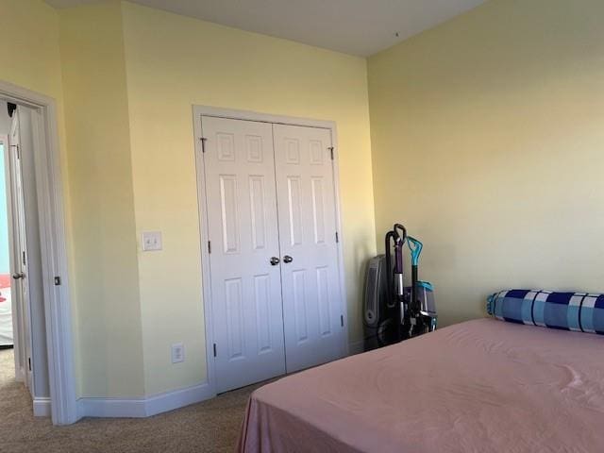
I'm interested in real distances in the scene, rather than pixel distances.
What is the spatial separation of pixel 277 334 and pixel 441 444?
88.5 inches

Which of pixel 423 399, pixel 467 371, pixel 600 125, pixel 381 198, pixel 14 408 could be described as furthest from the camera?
pixel 381 198

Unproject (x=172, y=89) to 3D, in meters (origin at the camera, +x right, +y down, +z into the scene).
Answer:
(-0.89, -0.95, 3.00)

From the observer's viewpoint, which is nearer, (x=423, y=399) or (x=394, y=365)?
(x=423, y=399)

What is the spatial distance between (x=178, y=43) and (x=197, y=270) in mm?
1586

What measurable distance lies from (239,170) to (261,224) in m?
0.45

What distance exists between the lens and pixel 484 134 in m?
3.13

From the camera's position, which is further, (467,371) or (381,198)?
(381,198)

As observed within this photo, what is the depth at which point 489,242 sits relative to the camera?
10.3 feet

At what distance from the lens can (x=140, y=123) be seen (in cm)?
287

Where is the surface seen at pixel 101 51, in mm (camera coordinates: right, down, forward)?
(-1306, -1140, 2840)

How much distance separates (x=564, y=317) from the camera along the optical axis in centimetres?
251

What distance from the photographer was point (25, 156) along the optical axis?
286cm

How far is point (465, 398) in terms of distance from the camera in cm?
162

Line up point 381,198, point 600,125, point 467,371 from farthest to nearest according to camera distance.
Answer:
point 381,198
point 600,125
point 467,371

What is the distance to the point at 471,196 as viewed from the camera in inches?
127

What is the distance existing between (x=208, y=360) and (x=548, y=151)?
268 cm

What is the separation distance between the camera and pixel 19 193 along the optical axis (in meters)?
3.29

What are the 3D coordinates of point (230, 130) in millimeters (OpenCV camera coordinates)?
(-529, -712, 3240)

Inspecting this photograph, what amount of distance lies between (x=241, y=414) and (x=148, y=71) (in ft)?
7.67

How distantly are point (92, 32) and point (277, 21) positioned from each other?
1264mm

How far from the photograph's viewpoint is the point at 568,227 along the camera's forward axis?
2.71 m
